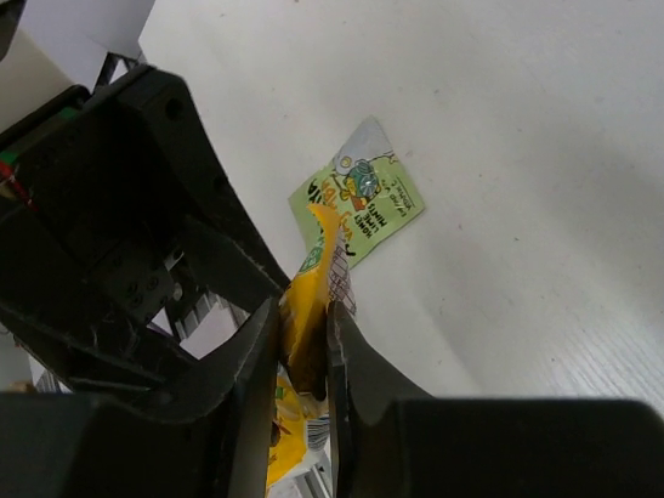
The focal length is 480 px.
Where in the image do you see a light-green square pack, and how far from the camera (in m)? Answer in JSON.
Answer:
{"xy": [363, 197], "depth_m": 0.356}

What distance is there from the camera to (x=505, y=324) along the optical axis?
285 millimetres

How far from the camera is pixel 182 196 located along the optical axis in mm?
172

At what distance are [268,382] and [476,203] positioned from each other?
0.232 m

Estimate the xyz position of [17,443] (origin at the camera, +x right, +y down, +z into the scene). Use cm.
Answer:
(-2.1, 1.3, 3.1)

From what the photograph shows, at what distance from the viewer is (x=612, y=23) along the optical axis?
25.5 cm

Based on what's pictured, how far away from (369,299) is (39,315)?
9.87 inches

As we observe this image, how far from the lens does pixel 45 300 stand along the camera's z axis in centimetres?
13.3

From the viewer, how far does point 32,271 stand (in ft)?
0.425

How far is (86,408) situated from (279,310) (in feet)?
0.352

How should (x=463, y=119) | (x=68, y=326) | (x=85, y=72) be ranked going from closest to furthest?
1. (x=68, y=326)
2. (x=463, y=119)
3. (x=85, y=72)

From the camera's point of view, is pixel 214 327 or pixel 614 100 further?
pixel 214 327

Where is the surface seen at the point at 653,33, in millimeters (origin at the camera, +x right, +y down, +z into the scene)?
(162, -109, 242)

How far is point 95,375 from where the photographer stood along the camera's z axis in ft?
0.563

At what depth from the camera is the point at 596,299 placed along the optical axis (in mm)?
252

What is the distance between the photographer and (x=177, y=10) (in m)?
0.580

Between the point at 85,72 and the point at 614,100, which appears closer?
the point at 614,100

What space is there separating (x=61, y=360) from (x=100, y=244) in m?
0.043
